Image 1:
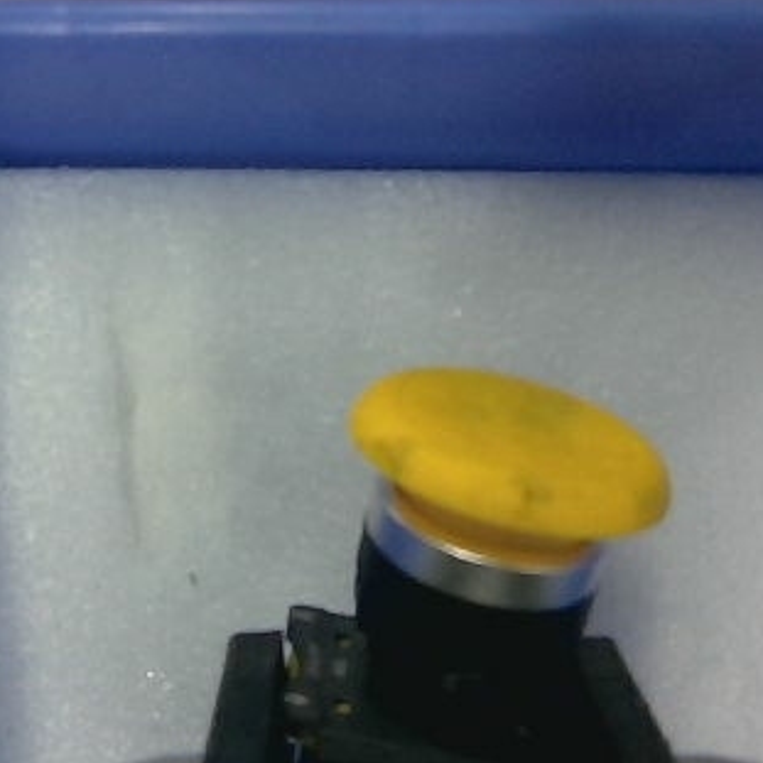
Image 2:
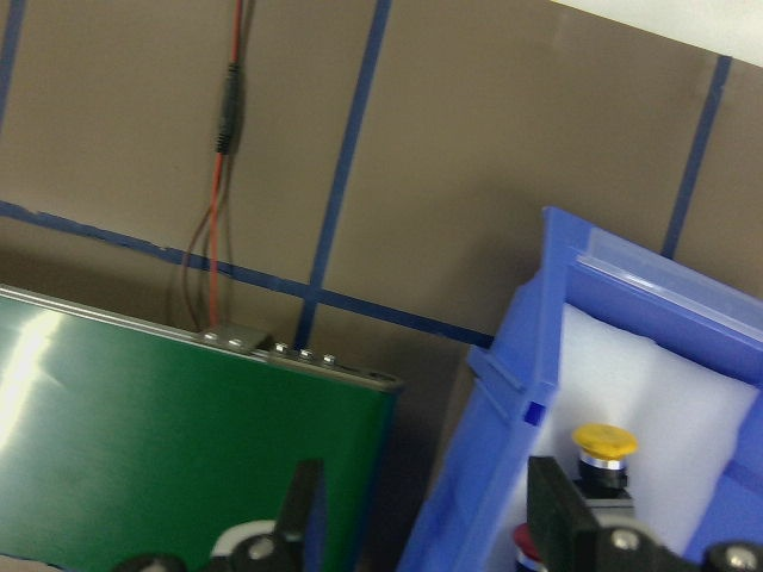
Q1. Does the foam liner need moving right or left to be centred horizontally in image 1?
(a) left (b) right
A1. (b) right

